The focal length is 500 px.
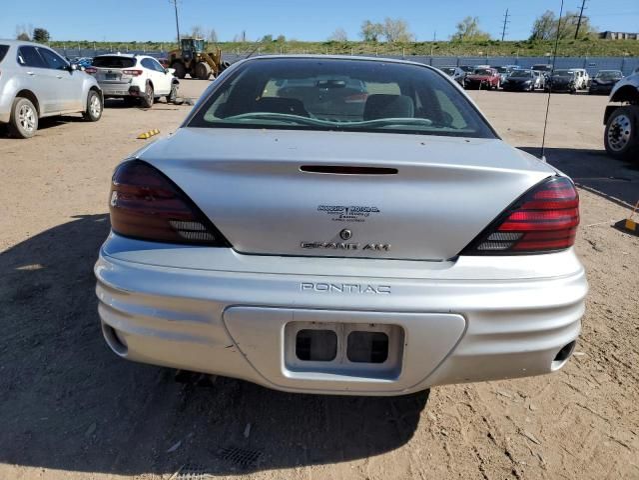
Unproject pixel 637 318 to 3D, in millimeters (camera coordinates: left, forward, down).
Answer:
(-2138, 3371, 527)

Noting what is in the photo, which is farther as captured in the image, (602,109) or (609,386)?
(602,109)

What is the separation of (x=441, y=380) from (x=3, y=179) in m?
6.65

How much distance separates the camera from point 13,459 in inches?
81.3

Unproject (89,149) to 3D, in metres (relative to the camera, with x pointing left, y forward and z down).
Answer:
(4.02, 8.77, -1.58)

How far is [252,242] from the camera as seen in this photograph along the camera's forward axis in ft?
5.97

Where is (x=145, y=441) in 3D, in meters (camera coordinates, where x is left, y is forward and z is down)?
(0.76, 2.17, 0.87)

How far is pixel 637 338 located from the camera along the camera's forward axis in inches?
123

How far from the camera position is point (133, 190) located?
1903 millimetres

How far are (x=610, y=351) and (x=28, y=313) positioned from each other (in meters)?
3.58

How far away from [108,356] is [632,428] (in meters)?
2.67

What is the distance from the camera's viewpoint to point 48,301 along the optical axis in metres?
3.33

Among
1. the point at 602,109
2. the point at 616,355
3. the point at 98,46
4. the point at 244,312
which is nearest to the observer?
the point at 244,312

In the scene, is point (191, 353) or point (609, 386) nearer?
point (191, 353)

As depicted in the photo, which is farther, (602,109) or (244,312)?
(602,109)

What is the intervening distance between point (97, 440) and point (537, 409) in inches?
80.7

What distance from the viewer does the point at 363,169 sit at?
1.79 meters

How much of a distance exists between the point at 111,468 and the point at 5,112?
8.76 metres

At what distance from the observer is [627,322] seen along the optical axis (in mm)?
3316

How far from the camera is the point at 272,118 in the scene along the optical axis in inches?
97.7

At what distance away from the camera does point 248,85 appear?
281 cm

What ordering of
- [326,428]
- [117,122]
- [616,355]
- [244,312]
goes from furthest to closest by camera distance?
[117,122] > [616,355] > [326,428] > [244,312]

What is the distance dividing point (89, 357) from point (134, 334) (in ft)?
3.53
